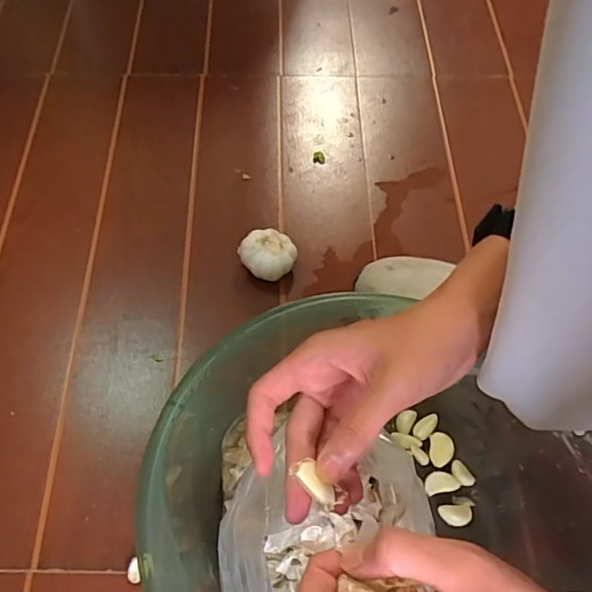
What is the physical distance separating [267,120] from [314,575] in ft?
1.85

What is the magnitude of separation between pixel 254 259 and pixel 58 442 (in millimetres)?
248

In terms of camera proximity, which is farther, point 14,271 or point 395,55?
point 395,55

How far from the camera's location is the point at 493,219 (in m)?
0.34

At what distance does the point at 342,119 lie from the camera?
68.8cm

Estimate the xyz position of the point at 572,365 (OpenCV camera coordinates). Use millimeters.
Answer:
(138, 36, 275)

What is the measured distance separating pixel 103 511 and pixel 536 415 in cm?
33.8

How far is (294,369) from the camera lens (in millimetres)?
308

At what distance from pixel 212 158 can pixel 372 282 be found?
0.850 ft

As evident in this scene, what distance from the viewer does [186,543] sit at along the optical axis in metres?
0.36

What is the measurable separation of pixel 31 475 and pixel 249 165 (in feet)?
1.34

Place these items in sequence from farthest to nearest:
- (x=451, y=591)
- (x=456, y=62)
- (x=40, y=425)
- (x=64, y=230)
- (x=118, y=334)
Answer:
(x=456, y=62) → (x=64, y=230) → (x=118, y=334) → (x=40, y=425) → (x=451, y=591)

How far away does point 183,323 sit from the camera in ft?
1.68

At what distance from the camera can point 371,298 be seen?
417mm

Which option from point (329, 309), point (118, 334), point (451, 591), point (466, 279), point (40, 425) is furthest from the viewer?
point (118, 334)

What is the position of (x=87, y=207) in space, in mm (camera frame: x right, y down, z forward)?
(-248, -103, 622)

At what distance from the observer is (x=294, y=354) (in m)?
0.31

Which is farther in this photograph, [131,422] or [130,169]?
[130,169]

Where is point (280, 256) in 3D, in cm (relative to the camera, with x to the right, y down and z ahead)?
(-1.7, -3.8, 53.1)

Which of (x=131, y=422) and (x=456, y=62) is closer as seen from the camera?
(x=131, y=422)

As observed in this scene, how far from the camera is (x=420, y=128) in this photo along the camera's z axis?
2.271ft

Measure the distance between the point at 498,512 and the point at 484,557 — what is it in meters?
0.22

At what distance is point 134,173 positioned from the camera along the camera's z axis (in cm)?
62.3
